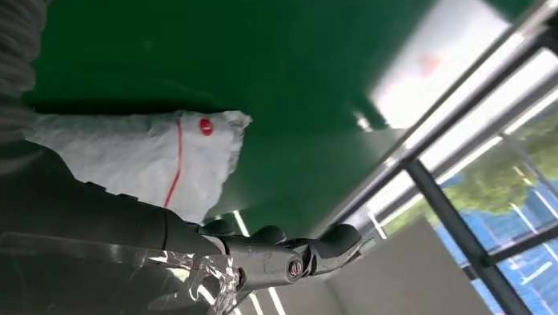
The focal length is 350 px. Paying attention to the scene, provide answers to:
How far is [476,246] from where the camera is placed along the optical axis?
2343 mm

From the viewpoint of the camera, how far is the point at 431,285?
2322mm

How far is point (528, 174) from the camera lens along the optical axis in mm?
2077

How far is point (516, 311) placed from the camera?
7.183ft

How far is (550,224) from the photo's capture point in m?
2.014

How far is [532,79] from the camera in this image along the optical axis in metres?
1.980

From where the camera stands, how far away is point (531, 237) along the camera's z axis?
2.101 meters
